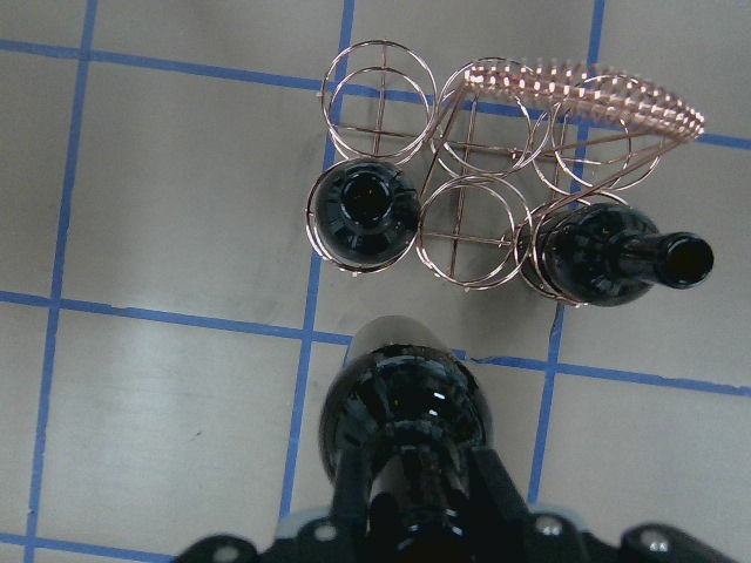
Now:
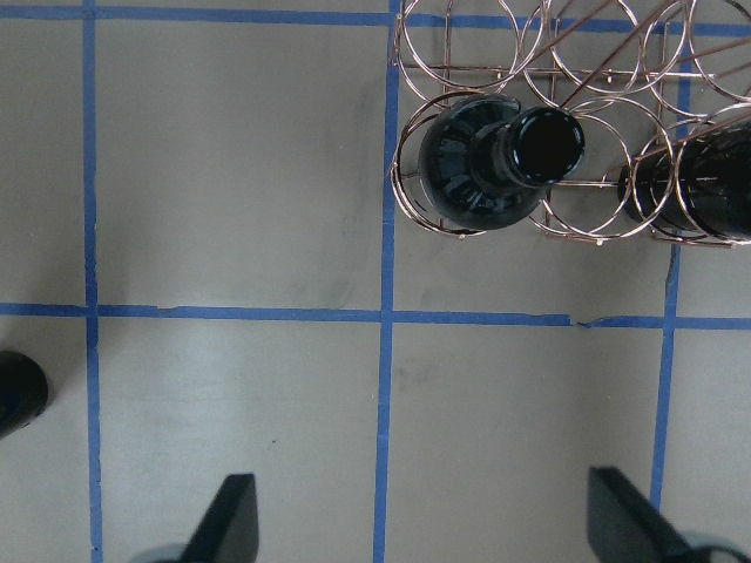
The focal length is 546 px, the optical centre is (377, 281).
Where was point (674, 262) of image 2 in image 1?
[558, 315]
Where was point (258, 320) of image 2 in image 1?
[196, 327]
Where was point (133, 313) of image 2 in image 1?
[89, 309]
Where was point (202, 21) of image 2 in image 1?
[178, 71]
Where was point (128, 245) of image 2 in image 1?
[93, 251]
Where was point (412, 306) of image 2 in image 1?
[330, 329]
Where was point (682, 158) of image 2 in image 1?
[540, 229]
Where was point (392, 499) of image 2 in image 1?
[296, 496]
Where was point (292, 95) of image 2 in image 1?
[247, 140]
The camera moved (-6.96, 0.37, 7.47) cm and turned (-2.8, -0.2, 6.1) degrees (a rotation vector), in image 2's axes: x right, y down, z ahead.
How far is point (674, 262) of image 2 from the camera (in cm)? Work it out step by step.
Same point in image 1: (558, 315)
Lens distortion: small
With the camera's turn undone = (558, 315) rotated by (2.8, 0.2, -6.1) degrees = (561, 269)
Parallax in x = 561 - 674 = -113 px
Pixels from centre = 561 - 377 = 184 px
Depth = (focal length · move right - pixels from centre · move ahead) / parallax = (546 · (-6.96) - 184 · 7.47) / (-113) = (-3800.16 - 1374.48) / (-113) = -5174.64 / (-113) = 45.8 cm
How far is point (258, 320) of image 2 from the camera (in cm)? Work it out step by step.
Same point in image 1: (196, 327)
Lens distortion: small
With the camera's turn undone = (196, 327) rotated by (2.8, 0.2, -6.1) degrees = (203, 319)
Parallax in x = 203 - 258 = -55 px
Pixels from centre = 203 - 377 = -174 px
Depth = (focal length · move right - pixels from centre · move ahead) / parallax = (546 · (-6.96) - (-174) · 7.47) / (-55) = (-3800.16 - (-1299.78)) / (-55) = -2500.38 / (-55) = 45.5 cm
